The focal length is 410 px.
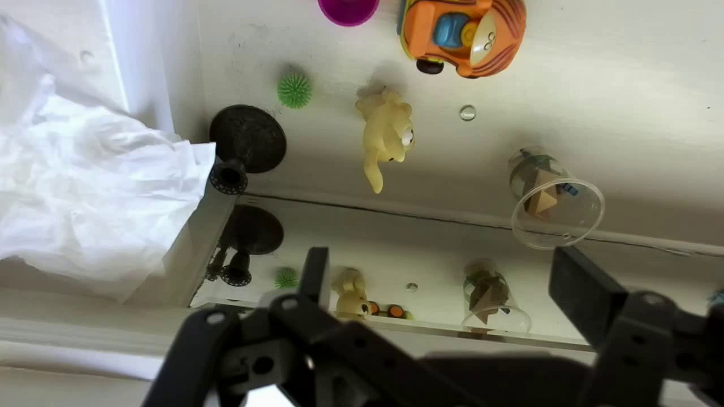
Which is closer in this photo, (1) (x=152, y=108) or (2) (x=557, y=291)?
(2) (x=557, y=291)

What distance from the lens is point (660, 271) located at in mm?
637

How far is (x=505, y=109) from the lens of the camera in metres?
0.488

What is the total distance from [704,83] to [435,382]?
1.831 feet

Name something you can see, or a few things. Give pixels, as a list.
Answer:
- clear container (583,215)

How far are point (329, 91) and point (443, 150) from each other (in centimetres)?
16.0

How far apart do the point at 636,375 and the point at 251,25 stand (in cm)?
45.5

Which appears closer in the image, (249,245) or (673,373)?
(673,373)

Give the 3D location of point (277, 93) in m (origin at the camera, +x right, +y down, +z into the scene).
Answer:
(-0.095, -0.124, 0.457)

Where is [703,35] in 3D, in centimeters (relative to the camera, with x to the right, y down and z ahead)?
(35.2, -17.7, 43.1)

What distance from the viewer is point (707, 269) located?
0.632m

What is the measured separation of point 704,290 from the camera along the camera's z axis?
2.163 ft

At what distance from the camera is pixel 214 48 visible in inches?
17.93

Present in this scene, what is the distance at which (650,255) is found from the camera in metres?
0.620

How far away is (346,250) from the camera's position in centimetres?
63.9

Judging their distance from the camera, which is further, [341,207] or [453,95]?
[341,207]

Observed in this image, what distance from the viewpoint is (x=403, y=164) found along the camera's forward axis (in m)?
0.540

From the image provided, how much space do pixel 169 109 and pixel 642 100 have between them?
500 mm
